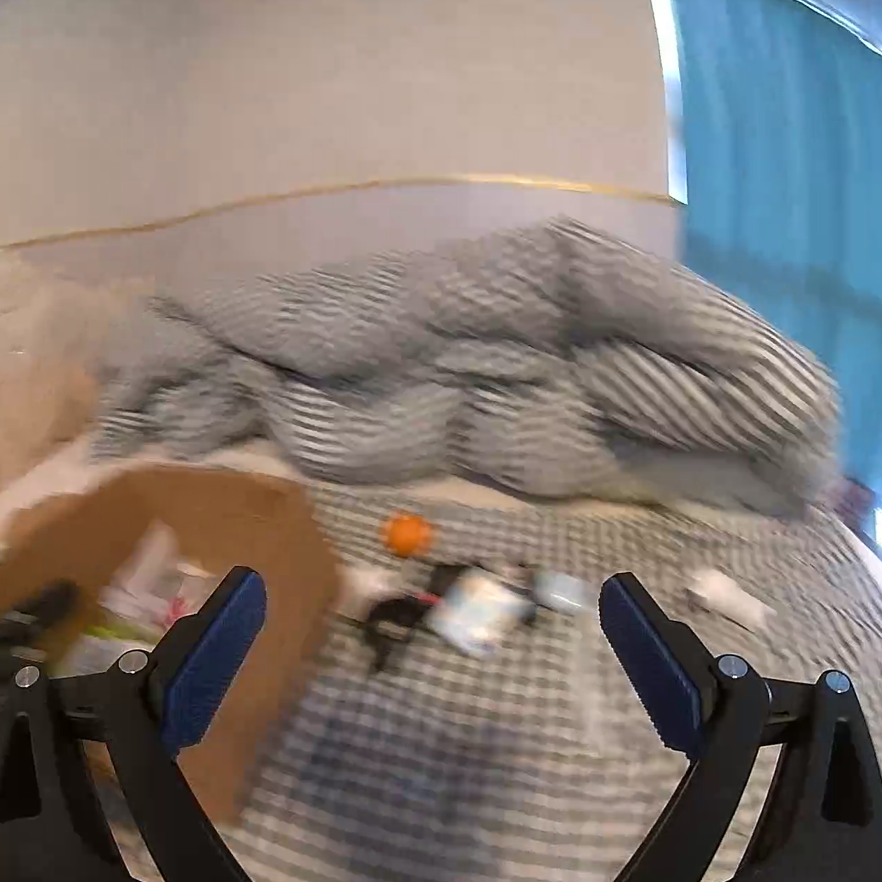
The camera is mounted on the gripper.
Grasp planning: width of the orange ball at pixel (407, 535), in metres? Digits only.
0.061
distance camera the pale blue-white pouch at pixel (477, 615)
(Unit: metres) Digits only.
0.369
